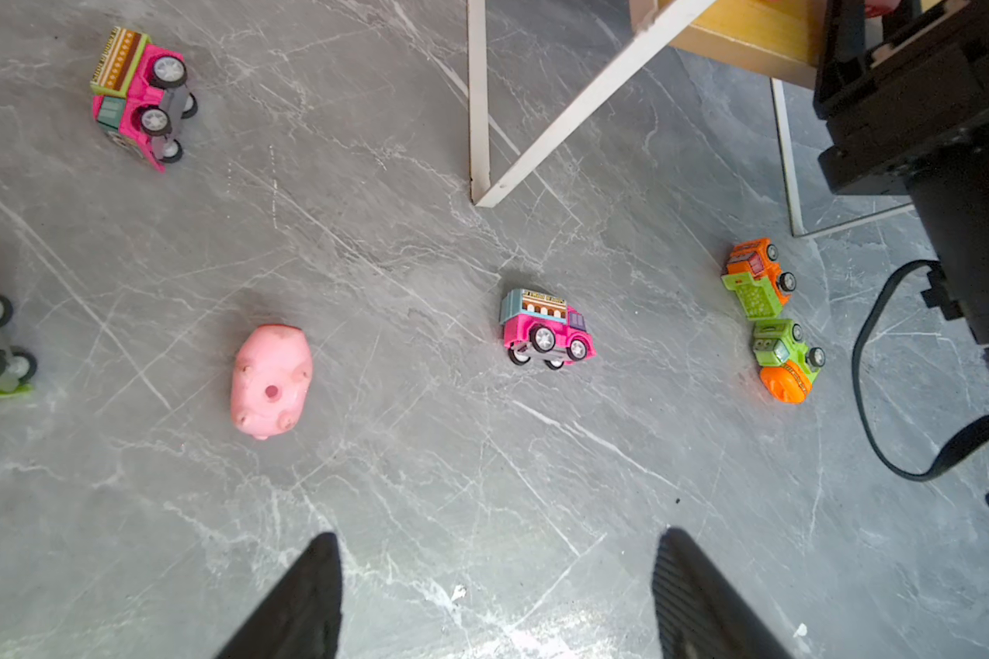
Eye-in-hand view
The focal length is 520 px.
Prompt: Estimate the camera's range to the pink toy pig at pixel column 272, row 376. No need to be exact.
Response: about 219 millimetres

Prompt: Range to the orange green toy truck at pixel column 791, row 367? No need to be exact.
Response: about 357 millimetres

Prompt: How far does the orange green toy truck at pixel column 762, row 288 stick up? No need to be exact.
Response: about 30 millimetres

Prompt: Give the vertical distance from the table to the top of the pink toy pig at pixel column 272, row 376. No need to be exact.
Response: about 30 millimetres

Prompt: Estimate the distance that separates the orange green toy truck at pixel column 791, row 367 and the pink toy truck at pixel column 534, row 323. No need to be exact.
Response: about 201 millimetres

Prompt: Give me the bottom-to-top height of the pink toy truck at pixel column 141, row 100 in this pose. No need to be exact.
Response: about 30 millimetres

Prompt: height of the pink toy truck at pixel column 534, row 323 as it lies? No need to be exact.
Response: about 32 millimetres

